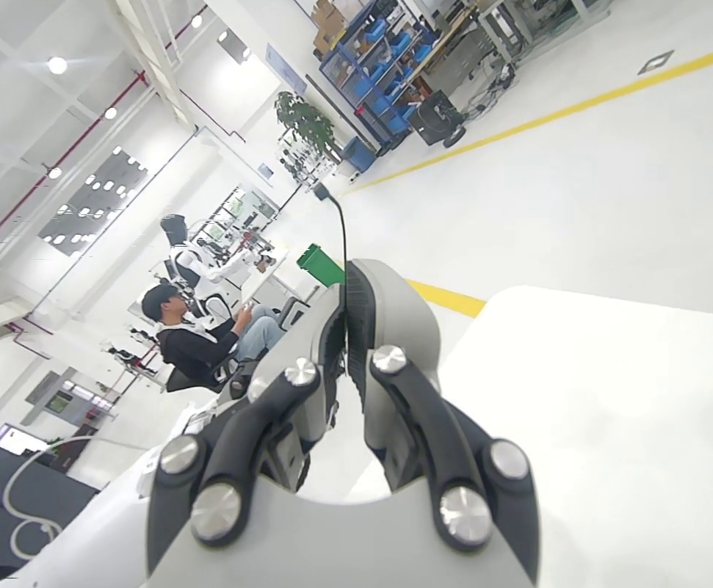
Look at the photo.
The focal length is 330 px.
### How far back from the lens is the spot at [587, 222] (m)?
approximately 1.44m

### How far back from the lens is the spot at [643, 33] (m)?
approximately 2.00m

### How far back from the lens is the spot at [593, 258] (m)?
approximately 1.30m

